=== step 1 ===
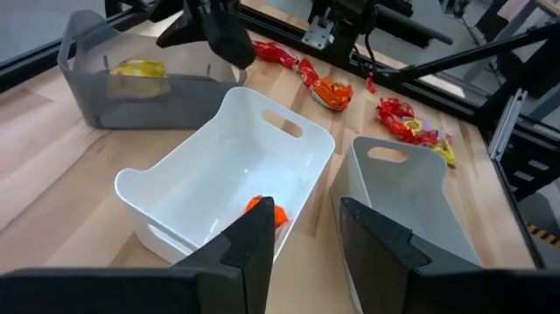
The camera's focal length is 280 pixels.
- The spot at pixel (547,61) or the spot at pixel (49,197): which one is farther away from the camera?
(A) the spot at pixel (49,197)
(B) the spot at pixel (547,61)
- (B)
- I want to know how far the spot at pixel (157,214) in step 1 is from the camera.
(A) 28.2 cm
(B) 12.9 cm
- (A)
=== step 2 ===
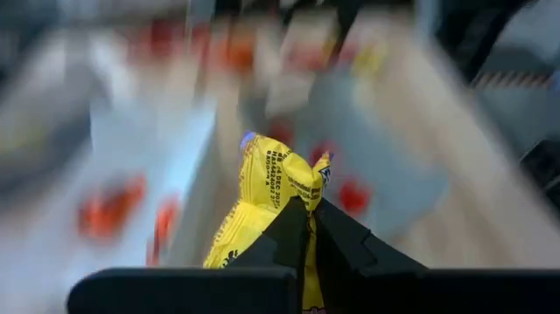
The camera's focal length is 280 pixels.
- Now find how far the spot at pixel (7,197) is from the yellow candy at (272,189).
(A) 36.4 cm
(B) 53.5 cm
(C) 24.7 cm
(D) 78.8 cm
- (A)
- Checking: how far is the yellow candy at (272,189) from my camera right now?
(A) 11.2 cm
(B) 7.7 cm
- (A)
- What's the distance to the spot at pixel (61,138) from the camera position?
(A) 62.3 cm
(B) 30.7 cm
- (B)
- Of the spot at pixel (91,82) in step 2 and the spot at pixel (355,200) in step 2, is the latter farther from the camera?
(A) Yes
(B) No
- (B)
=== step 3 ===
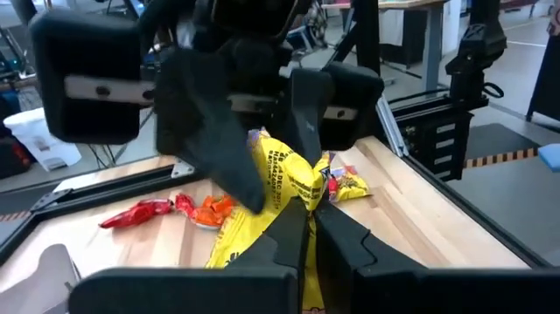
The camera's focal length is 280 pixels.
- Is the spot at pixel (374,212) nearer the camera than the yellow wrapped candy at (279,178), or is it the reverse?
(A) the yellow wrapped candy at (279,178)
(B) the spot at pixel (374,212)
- (A)
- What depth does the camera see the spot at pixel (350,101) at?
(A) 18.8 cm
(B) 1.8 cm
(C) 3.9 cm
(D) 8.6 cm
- (A)
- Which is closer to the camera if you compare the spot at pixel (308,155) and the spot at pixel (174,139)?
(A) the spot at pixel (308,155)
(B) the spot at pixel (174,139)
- (A)
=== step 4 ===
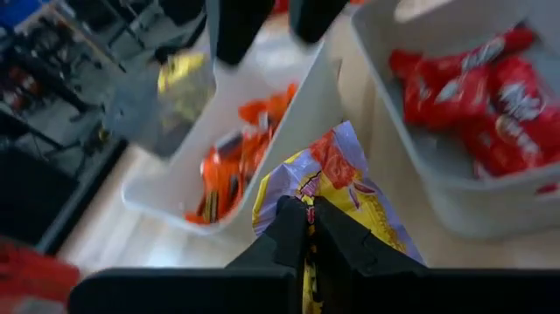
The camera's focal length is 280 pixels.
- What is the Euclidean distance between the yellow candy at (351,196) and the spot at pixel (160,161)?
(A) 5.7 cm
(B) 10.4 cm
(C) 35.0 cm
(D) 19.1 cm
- (C)
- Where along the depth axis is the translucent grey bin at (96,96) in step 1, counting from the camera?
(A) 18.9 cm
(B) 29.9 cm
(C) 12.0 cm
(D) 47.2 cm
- (B)
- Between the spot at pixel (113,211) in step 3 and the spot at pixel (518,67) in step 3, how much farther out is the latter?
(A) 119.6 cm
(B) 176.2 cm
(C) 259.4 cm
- (C)
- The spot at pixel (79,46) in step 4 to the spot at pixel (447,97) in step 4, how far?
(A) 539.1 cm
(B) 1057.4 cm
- (A)
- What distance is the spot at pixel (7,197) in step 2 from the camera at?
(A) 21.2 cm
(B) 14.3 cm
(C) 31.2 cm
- (C)
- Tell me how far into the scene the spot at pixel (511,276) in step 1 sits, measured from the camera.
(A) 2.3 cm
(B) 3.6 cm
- (B)
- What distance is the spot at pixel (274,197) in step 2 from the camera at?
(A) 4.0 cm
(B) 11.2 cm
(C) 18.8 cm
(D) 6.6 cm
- (B)
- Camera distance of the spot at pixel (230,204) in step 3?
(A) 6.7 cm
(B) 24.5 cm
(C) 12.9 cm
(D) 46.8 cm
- (D)
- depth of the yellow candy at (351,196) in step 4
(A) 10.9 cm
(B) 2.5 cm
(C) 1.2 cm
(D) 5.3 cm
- (A)
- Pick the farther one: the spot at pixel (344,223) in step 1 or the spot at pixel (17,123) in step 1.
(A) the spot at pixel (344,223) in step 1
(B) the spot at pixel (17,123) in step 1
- (B)
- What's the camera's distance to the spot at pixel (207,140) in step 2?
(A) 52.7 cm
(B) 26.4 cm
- (B)
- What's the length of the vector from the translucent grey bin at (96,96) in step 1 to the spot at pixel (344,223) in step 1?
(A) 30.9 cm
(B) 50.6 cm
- (A)
